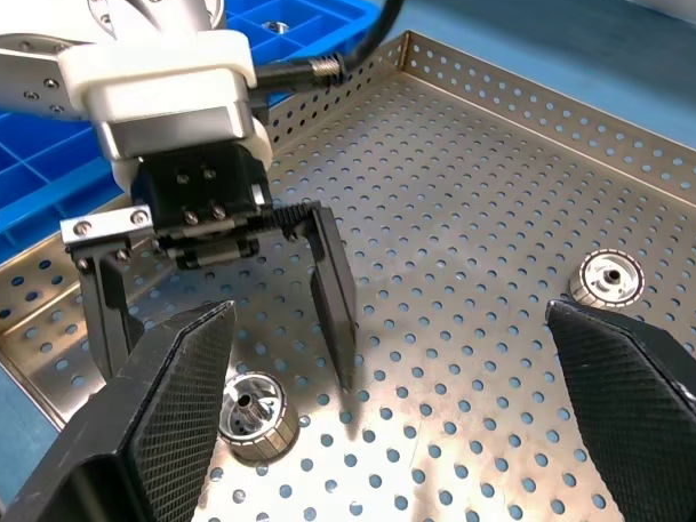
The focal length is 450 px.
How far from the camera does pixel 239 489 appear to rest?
0.664 ft

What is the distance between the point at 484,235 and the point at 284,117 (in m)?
0.170

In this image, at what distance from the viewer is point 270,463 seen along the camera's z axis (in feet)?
0.690

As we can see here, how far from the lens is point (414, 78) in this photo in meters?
0.431

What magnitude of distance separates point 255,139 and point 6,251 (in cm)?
15.6

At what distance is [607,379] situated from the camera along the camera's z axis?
0.079 metres

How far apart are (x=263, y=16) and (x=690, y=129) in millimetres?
400

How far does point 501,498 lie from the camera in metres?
0.210

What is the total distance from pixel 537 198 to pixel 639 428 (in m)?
0.293

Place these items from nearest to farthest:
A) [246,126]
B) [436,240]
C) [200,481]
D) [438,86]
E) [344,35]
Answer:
[200,481]
[246,126]
[436,240]
[344,35]
[438,86]

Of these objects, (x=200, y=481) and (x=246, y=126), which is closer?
(x=200, y=481)

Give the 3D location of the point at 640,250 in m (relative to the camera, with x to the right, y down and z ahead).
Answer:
(0.203, -0.007, 0.314)

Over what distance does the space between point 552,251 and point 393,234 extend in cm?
10.7

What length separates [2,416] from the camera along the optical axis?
0.217 m

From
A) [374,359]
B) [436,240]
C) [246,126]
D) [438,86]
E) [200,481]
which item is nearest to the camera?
[200,481]

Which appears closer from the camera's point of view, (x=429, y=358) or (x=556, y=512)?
(x=556, y=512)

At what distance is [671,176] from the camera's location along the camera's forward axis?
13.63 inches

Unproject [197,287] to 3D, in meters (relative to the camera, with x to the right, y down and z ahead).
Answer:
(-0.090, 0.016, 0.267)

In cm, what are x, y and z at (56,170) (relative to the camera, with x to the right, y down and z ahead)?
(-18.5, -5.7, 28.1)

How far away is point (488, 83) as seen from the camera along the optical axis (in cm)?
39.5

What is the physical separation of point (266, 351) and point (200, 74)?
0.154 meters

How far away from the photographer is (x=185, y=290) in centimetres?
26.5
